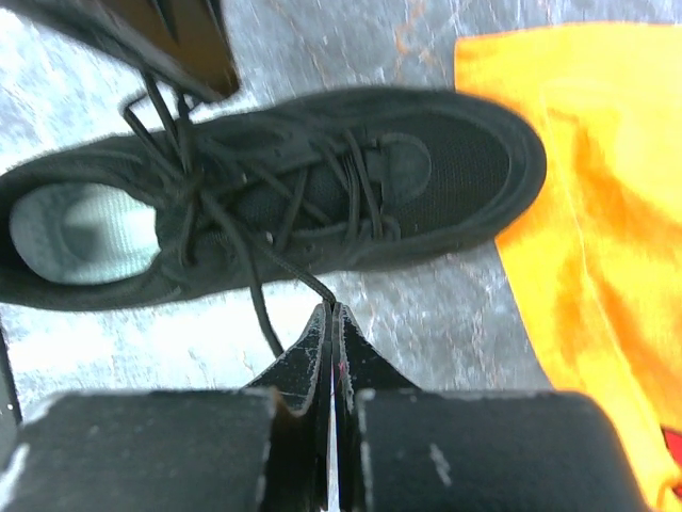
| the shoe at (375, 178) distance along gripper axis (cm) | 6.6 |
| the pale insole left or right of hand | left |
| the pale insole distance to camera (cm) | 21.0 |
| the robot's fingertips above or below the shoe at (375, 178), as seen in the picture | below |
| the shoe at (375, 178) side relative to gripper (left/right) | right |
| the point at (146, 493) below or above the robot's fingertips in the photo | below |
